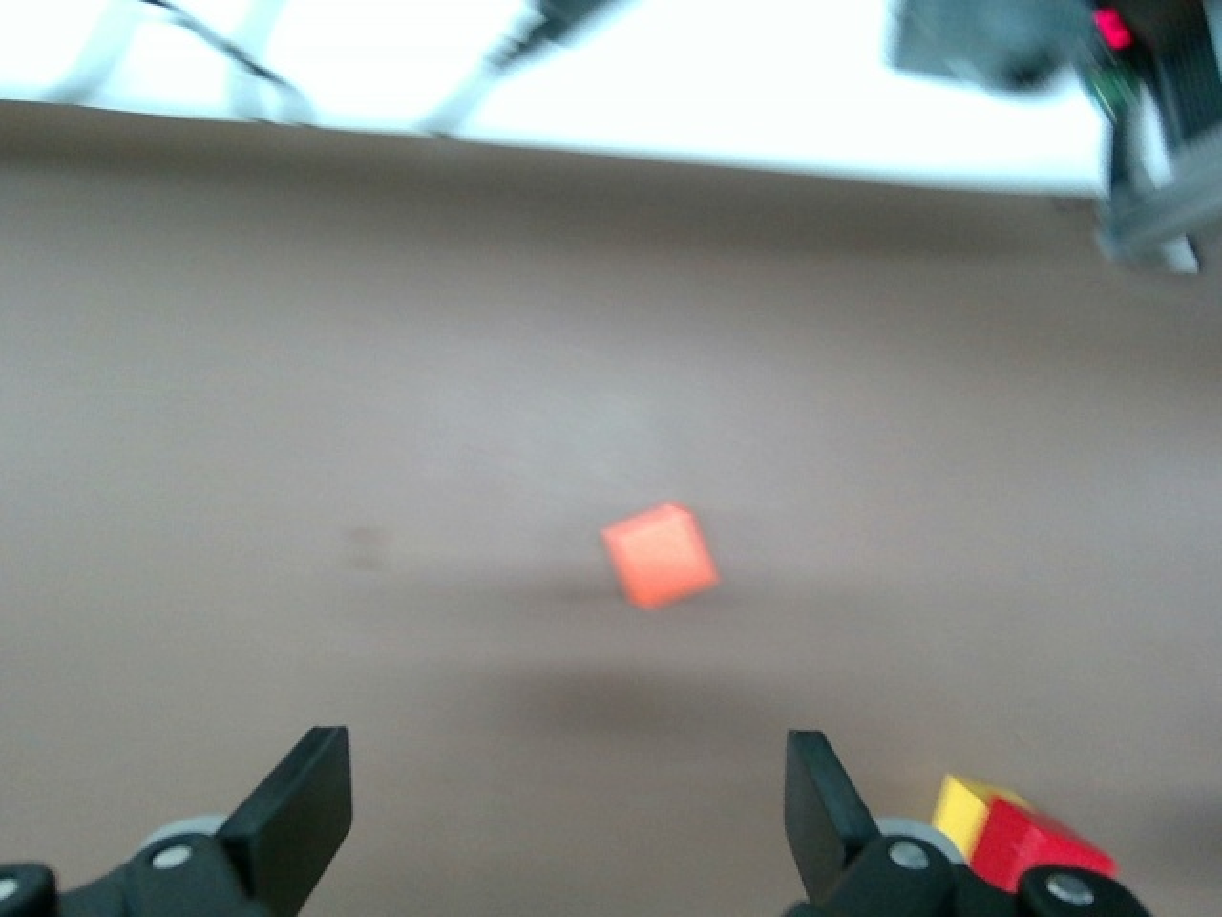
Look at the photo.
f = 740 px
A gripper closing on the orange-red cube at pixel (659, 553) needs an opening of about 58 mm.
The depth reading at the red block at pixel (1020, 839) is 416 mm.
